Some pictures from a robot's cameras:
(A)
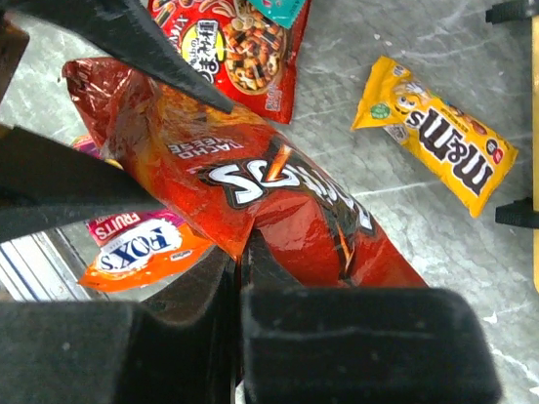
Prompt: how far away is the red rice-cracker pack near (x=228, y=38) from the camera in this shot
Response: 29.3 cm

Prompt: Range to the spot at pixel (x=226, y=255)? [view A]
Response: 11.1 cm

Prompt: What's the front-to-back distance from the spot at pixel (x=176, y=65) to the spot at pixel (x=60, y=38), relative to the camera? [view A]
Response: 22.7 cm

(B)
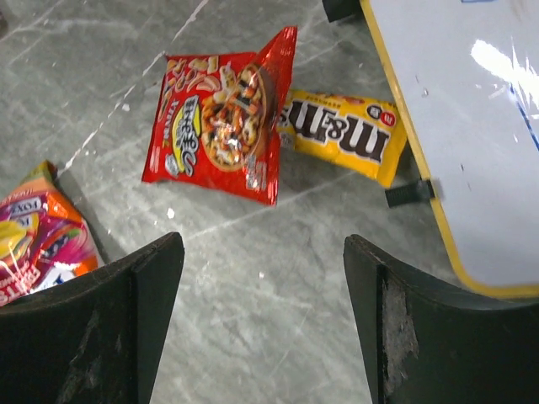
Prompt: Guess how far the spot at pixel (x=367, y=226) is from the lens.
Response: 24.7 cm

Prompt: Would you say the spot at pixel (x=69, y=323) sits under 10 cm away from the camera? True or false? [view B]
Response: True

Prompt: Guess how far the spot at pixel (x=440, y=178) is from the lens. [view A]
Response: 29.1 cm

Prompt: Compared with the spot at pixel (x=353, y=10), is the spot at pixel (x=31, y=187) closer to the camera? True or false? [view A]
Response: True

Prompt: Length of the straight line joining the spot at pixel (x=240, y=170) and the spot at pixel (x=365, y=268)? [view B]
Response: 12.1 cm

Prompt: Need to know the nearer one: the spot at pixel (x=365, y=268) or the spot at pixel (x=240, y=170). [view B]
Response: The spot at pixel (x=365, y=268)

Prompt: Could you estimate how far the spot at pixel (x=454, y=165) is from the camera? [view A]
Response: 28.3 cm

